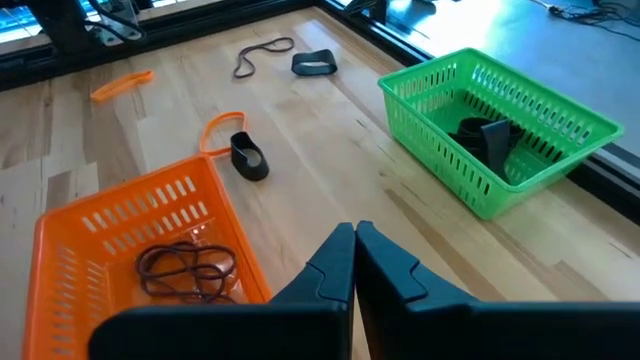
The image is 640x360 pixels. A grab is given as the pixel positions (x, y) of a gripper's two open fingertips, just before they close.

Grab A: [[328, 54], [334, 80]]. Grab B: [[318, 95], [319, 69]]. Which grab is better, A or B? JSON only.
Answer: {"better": "A", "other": "finger_hits_object"}

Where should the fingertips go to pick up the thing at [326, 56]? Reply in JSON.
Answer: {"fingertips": [[283, 63], [350, 66]]}

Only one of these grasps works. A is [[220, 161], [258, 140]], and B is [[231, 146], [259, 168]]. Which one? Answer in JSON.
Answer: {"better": "A", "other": "finger_hits_object"}

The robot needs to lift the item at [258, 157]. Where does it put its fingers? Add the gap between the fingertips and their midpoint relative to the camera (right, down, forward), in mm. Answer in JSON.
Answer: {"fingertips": [[225, 171], [269, 151]], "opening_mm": 45, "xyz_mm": [-73, -18, 304]}

